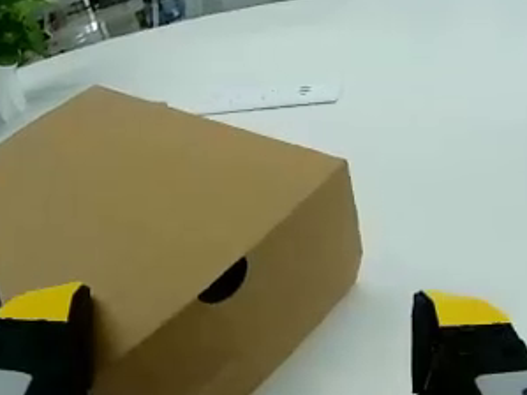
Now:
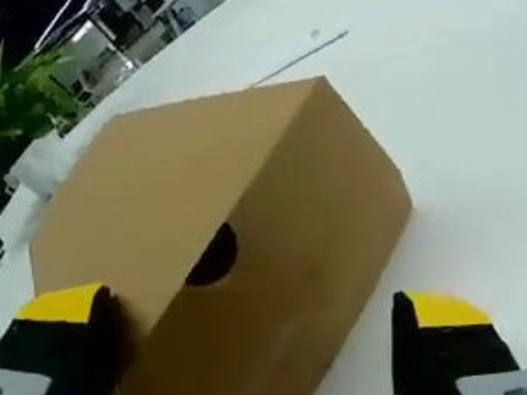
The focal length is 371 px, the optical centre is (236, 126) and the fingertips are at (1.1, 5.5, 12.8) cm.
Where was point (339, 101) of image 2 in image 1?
[347, 181]
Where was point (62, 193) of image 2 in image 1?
[23, 140]
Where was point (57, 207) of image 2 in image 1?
[18, 152]
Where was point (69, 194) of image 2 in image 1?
[35, 146]
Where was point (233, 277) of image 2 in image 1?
[232, 300]
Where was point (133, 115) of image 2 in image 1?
[123, 96]
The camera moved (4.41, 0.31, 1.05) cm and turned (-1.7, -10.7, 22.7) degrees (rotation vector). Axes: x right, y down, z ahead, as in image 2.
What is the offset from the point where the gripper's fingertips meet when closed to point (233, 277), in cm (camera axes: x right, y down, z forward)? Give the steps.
Same point in image 1: (232, 300)
Lens distortion: large, but it has little effect on this depth
Corrected for the turn = (232, 300) rotated by (1.7, 10.7, -22.7) degrees = (367, 267)
Disparity in x = 367 − 233 = 134 px
Pixels from centre = 367 − 236 = 131 px
Depth = (focal length × move right − pixels from centre × move ahead) ÷ disparity = (371 × 4.41 − 131 × 1.05) ÷ 134 = (1636.11 − 137.55) ÷ 134 = 1498.56 ÷ 134 = 11.2 cm
Right of the camera ≈ -0.1 cm
Down from the camera ≈ 4.9 cm
From the fingertips = (right, down, depth) − fingertips = (-0.1, 4.9, 11.2) − (1.1, 5.5, 12.8) = (-1.2, -0.6, -1.6) cm
Between the fingers? yes
